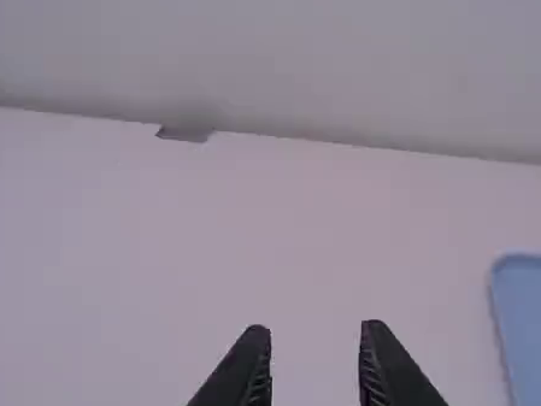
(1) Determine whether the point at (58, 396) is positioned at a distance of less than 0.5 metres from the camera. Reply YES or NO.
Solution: YES
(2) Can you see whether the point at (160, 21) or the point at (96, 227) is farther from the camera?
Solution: point at (160, 21)
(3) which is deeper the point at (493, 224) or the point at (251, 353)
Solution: point at (493, 224)
